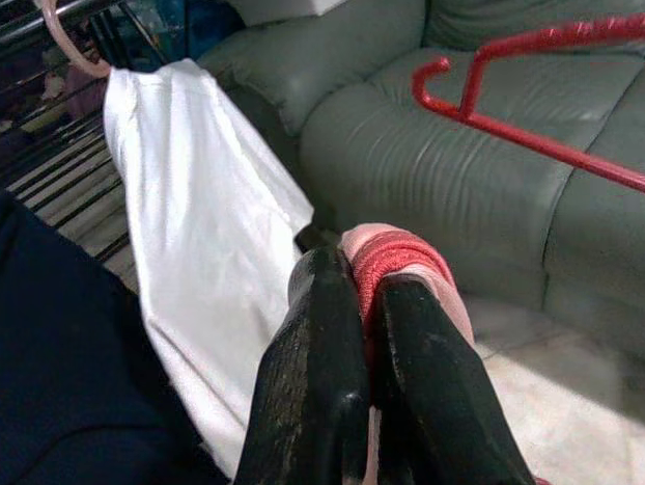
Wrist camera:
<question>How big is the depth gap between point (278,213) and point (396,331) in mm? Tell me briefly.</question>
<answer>540 millimetres farther.</answer>
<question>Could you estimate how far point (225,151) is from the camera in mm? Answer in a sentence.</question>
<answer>It's 548 millimetres away.</answer>
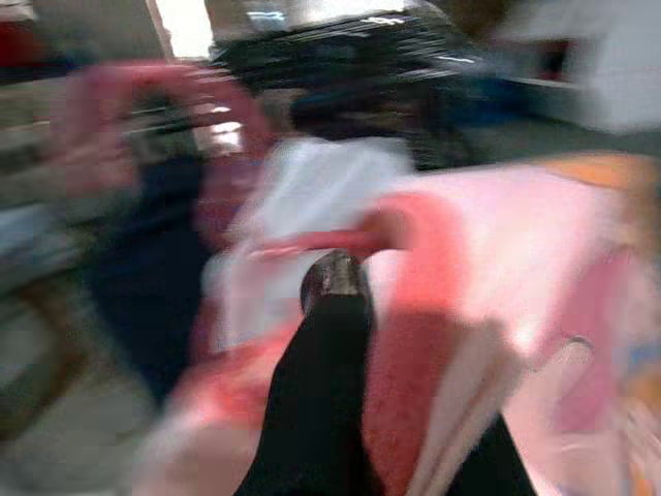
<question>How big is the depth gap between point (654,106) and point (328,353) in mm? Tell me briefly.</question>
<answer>804 millimetres farther.</answer>
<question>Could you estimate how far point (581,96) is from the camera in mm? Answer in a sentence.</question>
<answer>It's 882 millimetres away.</answer>
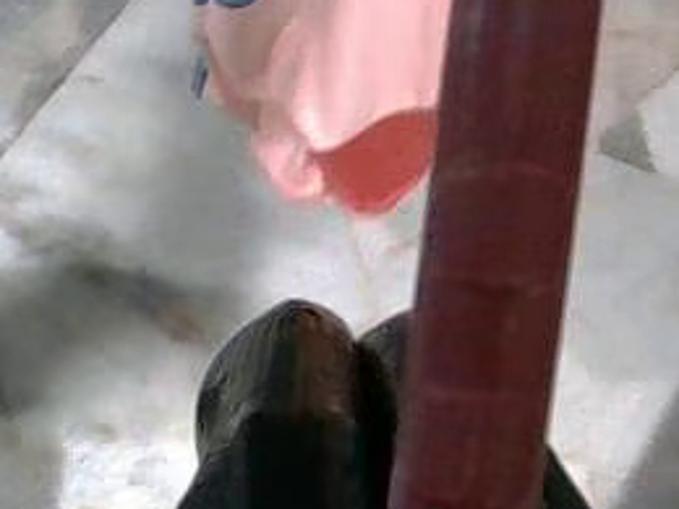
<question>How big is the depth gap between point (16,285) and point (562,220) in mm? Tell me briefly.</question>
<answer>688 millimetres farther.</answer>
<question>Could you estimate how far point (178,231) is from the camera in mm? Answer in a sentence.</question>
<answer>It's 782 millimetres away.</answer>
